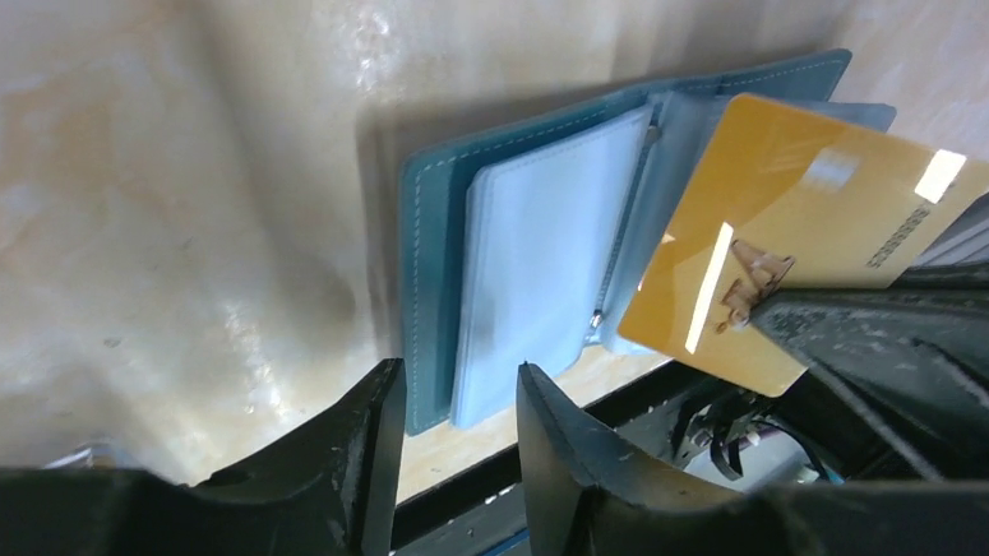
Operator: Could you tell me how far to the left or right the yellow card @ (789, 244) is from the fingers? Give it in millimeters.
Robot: About 84 millimeters right.
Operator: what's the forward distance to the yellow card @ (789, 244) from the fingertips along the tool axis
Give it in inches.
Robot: It's 0.8 inches.
